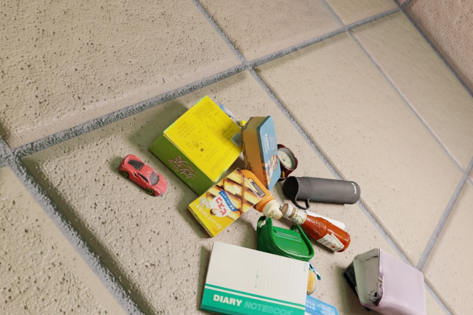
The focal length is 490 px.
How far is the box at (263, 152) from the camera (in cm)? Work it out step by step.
Opposite edges: (257, 116), (267, 189)
Physical size across the line of sight ≈ 17.6 cm
Size in pixels = √((267 - 257)² + (189 - 116)²) = 74 px
Distance from the camera = focal length × physical size / size in pixels = 490 × 17.6 / 74 = 116.5 cm
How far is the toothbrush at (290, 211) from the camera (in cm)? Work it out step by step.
Opposite edges: (281, 210), (343, 223)
Physical size across the line of sight ≈ 16.5 cm
Size in pixels = √((343 - 281)² + (223 - 210)²) = 63 px
Distance from the camera = focal length × physical size / size in pixels = 490 × 16.5 / 63 = 128.3 cm
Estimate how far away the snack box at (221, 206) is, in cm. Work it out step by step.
Opposite edges: (197, 221), (254, 176)
Physical size across the line of sight ≈ 15.6 cm
Size in pixels = √((254 - 197)² + (221 - 176)²) = 73 px
Distance from the camera = focal length × physical size / size in pixels = 490 × 15.6 / 73 = 104.7 cm
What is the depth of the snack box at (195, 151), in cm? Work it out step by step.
Opposite edges: (228, 114), (174, 173)
Physical size across the line of sight ≈ 18.3 cm
Size in pixels = √((228 - 174)² + (173 - 114)²) = 80 px
Distance from the camera = focal length × physical size / size in pixels = 490 × 18.3 / 80 = 112.1 cm
